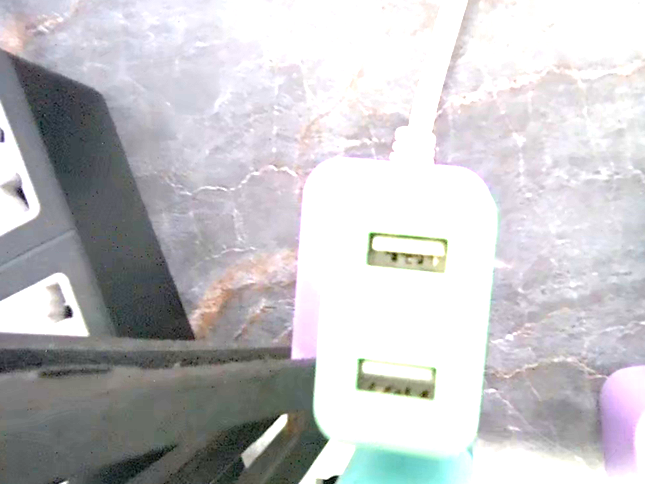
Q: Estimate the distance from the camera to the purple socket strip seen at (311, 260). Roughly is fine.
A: About 11 centimetres
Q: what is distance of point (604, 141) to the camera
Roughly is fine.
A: About 12 centimetres
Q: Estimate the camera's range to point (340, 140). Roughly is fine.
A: About 15 centimetres
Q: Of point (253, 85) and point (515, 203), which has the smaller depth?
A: Point (515, 203)
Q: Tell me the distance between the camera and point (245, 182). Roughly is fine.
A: About 16 centimetres
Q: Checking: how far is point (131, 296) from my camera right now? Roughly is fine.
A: About 15 centimetres
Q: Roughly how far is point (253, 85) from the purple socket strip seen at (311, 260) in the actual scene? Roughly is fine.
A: About 7 centimetres
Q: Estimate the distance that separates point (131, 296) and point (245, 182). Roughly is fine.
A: About 5 centimetres
